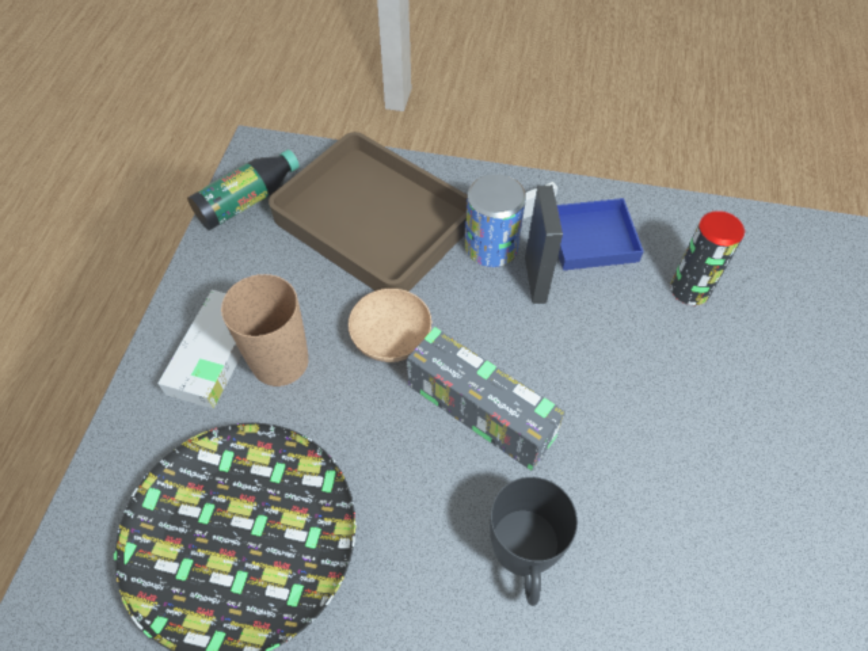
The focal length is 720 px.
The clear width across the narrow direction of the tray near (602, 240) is 92 mm.
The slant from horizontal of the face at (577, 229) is 0 degrees.
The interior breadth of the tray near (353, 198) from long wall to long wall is 173 mm.
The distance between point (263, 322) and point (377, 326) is 143 mm.
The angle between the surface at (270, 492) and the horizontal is 0 degrees.
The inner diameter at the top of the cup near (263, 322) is 82 mm.
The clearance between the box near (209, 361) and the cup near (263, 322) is 12 mm.
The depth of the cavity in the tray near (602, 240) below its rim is 21 mm.
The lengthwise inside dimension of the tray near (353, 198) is 224 mm.
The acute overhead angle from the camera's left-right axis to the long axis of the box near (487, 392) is 37 degrees.
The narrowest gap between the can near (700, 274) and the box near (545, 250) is 167 mm.
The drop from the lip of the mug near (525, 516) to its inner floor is 85 mm.
